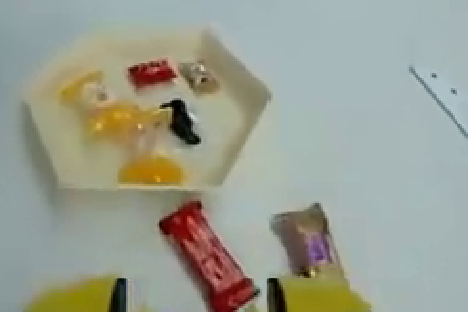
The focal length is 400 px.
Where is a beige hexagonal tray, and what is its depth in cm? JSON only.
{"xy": [237, 113], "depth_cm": 37.2}
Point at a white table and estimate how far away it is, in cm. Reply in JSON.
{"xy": [361, 18], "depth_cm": 54.5}
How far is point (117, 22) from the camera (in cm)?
47.0
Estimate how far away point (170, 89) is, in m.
0.388
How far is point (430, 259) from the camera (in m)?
0.283
